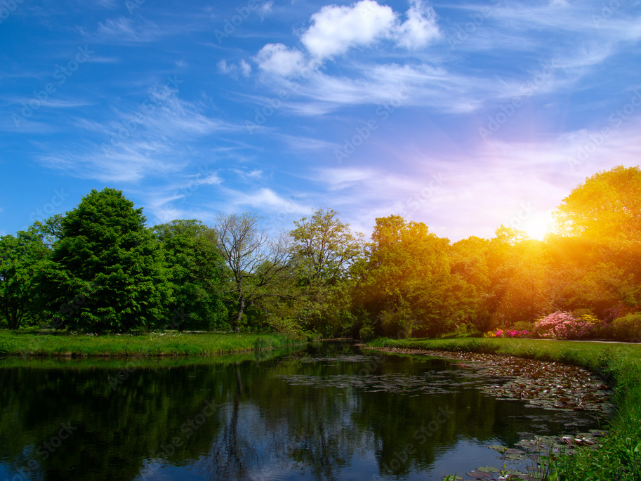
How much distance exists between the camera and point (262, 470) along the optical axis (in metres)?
8.09

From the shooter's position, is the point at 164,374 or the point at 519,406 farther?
the point at 164,374

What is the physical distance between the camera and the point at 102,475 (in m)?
7.78

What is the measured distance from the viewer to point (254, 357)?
32.3 m

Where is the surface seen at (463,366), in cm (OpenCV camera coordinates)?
(812, 720, 2379)

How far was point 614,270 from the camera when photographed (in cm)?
3319

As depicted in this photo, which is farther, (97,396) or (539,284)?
(539,284)

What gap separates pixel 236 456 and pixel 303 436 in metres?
2.06

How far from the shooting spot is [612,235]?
4482 cm

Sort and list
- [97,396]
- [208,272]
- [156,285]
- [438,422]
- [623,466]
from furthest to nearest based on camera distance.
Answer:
[208,272] → [156,285] → [97,396] → [438,422] → [623,466]

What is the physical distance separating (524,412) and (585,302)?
2775 cm

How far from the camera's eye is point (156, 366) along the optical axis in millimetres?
25346

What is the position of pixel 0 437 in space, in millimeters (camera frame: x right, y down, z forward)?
(-7577, 4676, 10055)

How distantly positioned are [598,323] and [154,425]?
103ft

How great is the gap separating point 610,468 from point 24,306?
202 ft

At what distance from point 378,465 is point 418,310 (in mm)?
35049

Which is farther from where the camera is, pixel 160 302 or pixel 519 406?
pixel 160 302

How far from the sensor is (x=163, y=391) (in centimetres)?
1667

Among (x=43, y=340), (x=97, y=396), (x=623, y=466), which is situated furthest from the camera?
(x=43, y=340)

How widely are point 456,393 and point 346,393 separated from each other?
159 inches

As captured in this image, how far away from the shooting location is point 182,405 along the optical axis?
551 inches

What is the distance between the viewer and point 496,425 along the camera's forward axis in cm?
1085

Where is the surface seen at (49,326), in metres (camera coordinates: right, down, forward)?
(-24.22, 7.74, 37.92)
